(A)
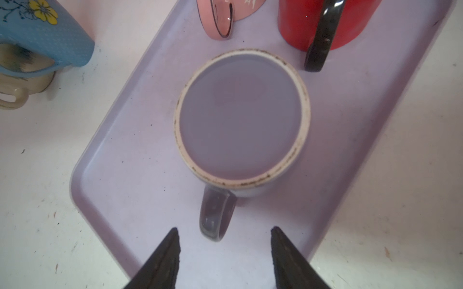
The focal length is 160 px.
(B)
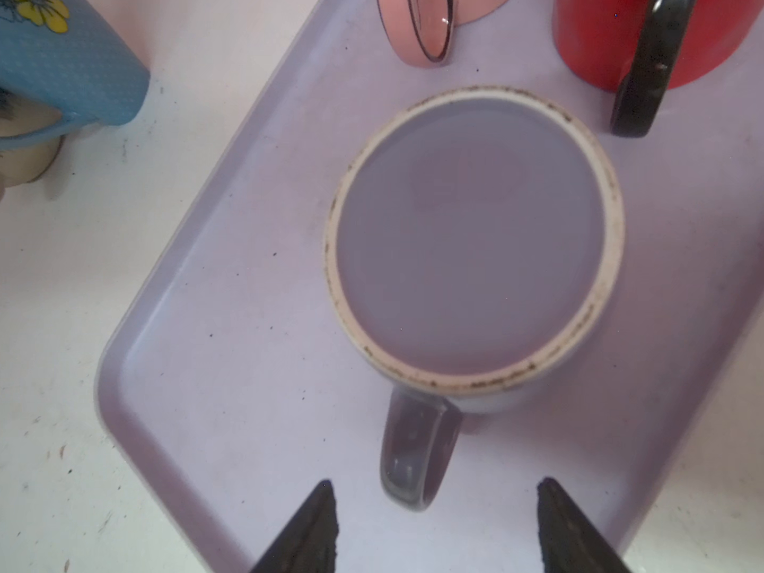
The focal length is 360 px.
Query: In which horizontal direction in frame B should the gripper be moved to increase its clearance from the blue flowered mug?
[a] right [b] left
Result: a
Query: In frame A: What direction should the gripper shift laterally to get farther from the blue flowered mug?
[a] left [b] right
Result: b
